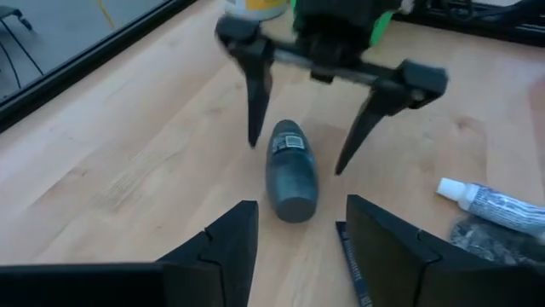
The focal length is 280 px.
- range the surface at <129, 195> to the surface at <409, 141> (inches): 11
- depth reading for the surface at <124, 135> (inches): 12
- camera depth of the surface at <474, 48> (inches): 16
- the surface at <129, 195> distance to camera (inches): 10
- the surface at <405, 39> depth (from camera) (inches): 17
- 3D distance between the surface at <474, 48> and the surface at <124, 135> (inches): 19
